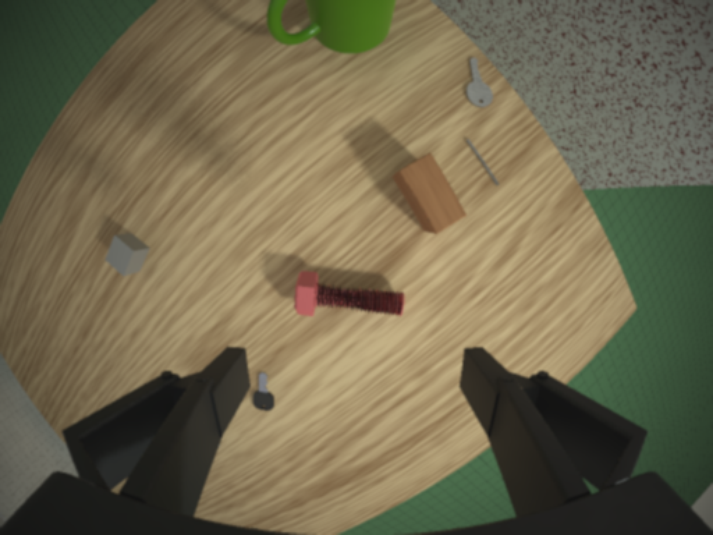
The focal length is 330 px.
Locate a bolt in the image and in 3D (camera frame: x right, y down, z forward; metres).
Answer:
(340, 297), at (-0.012, 0.023, 0.253)

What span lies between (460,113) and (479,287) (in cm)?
15.1

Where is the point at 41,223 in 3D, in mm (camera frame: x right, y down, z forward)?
(-366, -51, 258)

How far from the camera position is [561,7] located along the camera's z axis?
328 millimetres

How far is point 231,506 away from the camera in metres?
0.316

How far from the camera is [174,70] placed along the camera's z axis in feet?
0.785

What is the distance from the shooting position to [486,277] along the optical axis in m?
0.274

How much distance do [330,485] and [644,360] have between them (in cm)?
170.9

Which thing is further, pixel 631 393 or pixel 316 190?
pixel 631 393

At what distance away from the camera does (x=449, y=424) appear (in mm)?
297

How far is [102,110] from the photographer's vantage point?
0.242 metres

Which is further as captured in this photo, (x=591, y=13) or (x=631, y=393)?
(x=631, y=393)

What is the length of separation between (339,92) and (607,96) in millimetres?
478

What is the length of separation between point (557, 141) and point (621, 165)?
0.573 feet

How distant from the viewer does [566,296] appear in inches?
10.94

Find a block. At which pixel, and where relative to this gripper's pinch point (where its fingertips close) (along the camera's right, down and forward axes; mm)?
(429, 194), offset (51, -96, 82)

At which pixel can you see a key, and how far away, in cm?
(263, 394), 28.6 cm

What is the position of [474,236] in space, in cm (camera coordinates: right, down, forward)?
(10.0, -2.7, 26.8)

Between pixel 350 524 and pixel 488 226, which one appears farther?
pixel 350 524

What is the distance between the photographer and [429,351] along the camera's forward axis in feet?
0.931

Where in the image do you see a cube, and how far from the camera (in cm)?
(127,254), 24.0 cm
